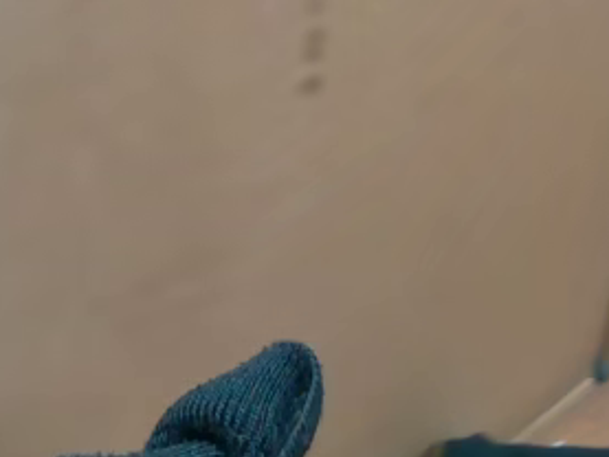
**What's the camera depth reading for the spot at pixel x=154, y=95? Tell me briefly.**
Approximately 348 millimetres.

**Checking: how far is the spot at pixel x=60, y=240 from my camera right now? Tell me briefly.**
Close to 339 millimetres.

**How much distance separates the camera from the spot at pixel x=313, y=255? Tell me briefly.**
Estimated at 499 millimetres.

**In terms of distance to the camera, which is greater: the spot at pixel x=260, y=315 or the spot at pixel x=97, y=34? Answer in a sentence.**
The spot at pixel x=260, y=315 is farther.

